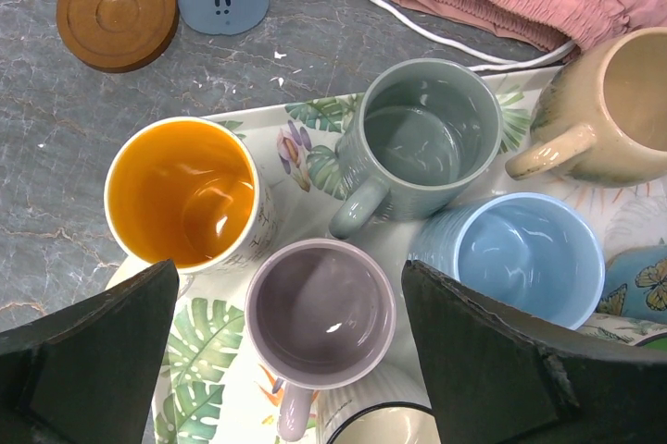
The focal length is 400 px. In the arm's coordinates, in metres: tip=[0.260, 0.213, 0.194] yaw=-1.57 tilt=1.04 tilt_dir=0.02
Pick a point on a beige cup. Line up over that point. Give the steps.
Beige cup: at (634, 92)
Spot straight below the gripper: (296, 276)
Error right in the image ≈ 0.258 m
Error up in the image ≈ 0.139 m
Image right, in the arm's axes = (cos(yaw), sin(yaw)) = (cos(-1.57), sin(-1.57)) = (0.001, -1.000)
Image up, in the arm's axes = (-sin(yaw), cos(yaw)) = (1.000, 0.001)
Move = error right * image right + error up * image up = 0.258 * (0.001, -1.000) + 0.139 * (1.000, 0.001) = (0.139, -0.258) m
Goal = tip + move = (0.260, 0.213) + (0.139, -0.258) = (0.399, -0.045) m
Distance to move = sqrt(0.139^2 + (-0.258)^2) = 0.293 m
Lined up before moving (within 0.02 m)? 0.293 >= 0.02, so no
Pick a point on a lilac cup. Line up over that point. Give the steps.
Lilac cup: at (320, 311)
Spot straight below the gripper: (296, 276)
Error right in the image ≈ 0.019 m
Error up in the image ≈ -0.027 m
Image right, in the arm's axes = (cos(yaw), sin(yaw)) = (cos(-1.57), sin(-1.57)) = (0.001, -1.000)
Image up, in the arm's axes = (-sin(yaw), cos(yaw)) = (1.000, 0.001)
Move = error right * image right + error up * image up = 0.019 * (0.001, -1.000) + (-0.027) * (1.000, 0.001) = (-0.027, -0.019) m
Goal = tip + move = (0.260, 0.213) + (-0.027, -0.019) = (0.233, 0.194) m
Distance to move = sqrt((-0.027)^2 + (-0.019)^2) = 0.033 m
Lined up before moving (within 0.02 m)? 0.033 >= 0.02, so no
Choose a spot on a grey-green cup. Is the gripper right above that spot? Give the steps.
Grey-green cup: at (420, 129)
Spot straight below the gripper: (296, 276)
Error right in the image ≈ 0.103 m
Error up in the image ≈ 0.122 m
Image right, in the arm's axes = (cos(yaw), sin(yaw)) = (cos(-1.57), sin(-1.57)) = (0.001, -1.000)
Image up, in the arm's axes = (-sin(yaw), cos(yaw)) = (1.000, 0.001)
Move = error right * image right + error up * image up = 0.103 * (0.001, -1.000) + 0.122 * (1.000, 0.001) = (0.122, -0.103) m
Goal = tip + move = (0.260, 0.213) + (0.122, -0.103) = (0.382, 0.110) m
Distance to move = sqrt(0.122^2 + (-0.103)^2) = 0.160 m
Lined up (within 0.02 m)? 0.160 >= 0.02, so no
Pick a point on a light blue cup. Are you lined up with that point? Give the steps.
Light blue cup: at (518, 255)
Spot straight below the gripper: (296, 276)
Error right in the image ≈ 0.175 m
Error up in the image ≈ 0.016 m
Image right, in the arm's axes = (cos(yaw), sin(yaw)) = (cos(-1.57), sin(-1.57)) = (0.001, -1.000)
Image up, in the arm's axes = (-sin(yaw), cos(yaw)) = (1.000, 0.001)
Move = error right * image right + error up * image up = 0.175 * (0.001, -1.000) + 0.016 * (1.000, 0.001) = (0.016, -0.175) m
Goal = tip + move = (0.260, 0.213) + (0.016, -0.175) = (0.276, 0.038) m
Distance to move = sqrt(0.016^2 + (-0.175)^2) = 0.176 m
Lined up (within 0.02 m)? 0.176 >= 0.02, so no
